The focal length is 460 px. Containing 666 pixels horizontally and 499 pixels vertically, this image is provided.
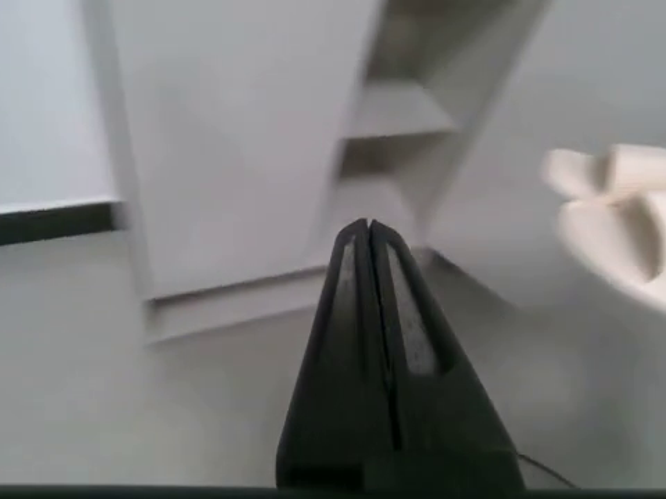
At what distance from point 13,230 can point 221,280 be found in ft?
1.096

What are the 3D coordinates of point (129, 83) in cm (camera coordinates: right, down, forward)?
(-15.2, -12.4, 33.9)

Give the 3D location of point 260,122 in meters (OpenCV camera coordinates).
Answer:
(-0.068, -0.117, 0.420)

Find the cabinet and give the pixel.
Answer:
(236, 139)

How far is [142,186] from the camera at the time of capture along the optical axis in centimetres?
40.5

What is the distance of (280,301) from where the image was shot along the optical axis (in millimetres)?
670

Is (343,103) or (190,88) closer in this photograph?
(190,88)

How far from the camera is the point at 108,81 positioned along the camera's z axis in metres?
0.332

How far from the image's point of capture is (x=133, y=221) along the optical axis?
0.434 meters

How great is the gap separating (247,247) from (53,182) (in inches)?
12.00

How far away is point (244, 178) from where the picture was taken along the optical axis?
0.455m

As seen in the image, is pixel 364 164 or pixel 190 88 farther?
pixel 364 164

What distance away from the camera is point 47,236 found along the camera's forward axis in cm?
67.2

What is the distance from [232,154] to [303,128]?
7.4 cm

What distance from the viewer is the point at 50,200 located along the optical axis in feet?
2.054

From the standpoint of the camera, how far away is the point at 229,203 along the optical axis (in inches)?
18.46

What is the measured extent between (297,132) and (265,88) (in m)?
0.060

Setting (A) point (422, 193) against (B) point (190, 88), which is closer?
(B) point (190, 88)
